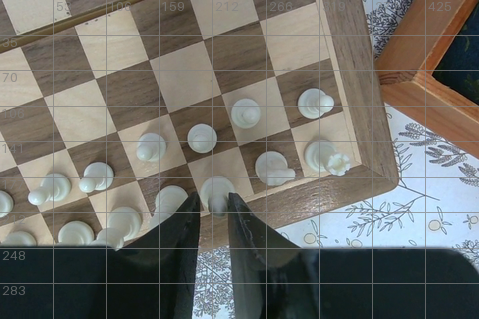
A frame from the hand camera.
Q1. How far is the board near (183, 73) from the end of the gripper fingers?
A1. About 0.068 m

